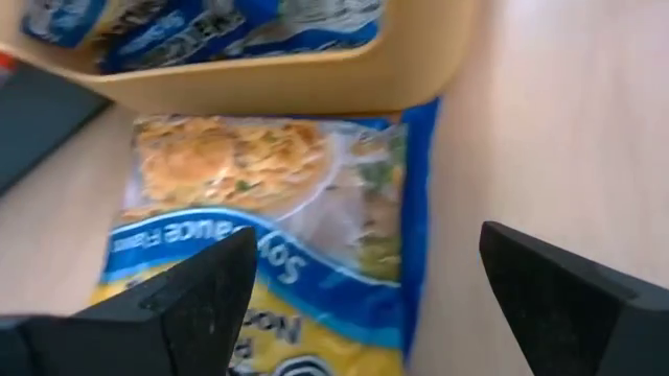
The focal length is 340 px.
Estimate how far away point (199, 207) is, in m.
0.12
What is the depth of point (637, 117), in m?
0.12
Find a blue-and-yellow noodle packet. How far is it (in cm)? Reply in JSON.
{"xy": [317, 181], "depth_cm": 11.8}
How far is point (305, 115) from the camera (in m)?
0.13
